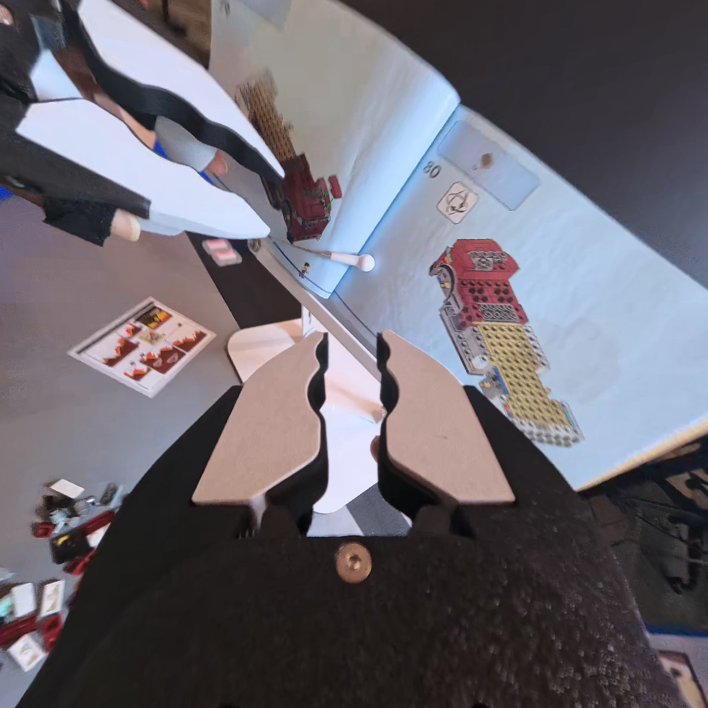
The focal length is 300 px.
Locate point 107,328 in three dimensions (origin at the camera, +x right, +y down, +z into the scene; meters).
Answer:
(-0.248, -0.025, 0.299)

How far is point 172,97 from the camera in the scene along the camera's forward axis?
0.135 meters

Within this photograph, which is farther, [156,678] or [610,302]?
[610,302]

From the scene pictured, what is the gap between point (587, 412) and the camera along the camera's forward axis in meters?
0.157

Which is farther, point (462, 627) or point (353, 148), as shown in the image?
point (353, 148)

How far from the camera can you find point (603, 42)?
12.4cm

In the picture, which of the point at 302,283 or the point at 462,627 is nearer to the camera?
the point at 462,627

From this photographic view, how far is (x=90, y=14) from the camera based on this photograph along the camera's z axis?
0.384ft

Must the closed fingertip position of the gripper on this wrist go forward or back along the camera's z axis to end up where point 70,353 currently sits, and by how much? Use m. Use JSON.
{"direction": "forward", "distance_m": 0.128}

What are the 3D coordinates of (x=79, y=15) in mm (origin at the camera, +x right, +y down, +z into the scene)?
(-107, -132, 115)

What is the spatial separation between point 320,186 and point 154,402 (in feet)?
0.795

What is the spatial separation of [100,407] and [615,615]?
13.19 inches

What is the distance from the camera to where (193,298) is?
14.20 inches

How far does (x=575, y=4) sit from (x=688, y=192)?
0.092m

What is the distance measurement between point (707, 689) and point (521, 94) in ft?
1.291

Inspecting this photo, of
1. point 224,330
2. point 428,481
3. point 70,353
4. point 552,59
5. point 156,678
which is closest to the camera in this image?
point 156,678

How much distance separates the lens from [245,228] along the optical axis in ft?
0.504

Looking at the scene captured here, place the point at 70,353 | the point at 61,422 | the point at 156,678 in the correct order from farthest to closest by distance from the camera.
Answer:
the point at 70,353, the point at 61,422, the point at 156,678

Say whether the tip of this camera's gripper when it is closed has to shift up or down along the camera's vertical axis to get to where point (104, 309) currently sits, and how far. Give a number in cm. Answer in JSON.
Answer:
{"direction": "up", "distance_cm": 3.8}

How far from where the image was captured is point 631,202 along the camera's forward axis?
0.131m

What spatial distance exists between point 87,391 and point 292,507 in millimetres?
290

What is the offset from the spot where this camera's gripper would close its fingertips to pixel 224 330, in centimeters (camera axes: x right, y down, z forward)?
(-15.4, -2.0, 20.9)

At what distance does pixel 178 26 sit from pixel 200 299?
4.505 m

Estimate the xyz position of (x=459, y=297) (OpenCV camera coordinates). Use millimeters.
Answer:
(60, -32, 168)

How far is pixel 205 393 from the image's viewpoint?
0.301 metres

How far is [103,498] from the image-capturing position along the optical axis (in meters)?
0.222

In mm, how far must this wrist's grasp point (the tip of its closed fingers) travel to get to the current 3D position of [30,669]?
263
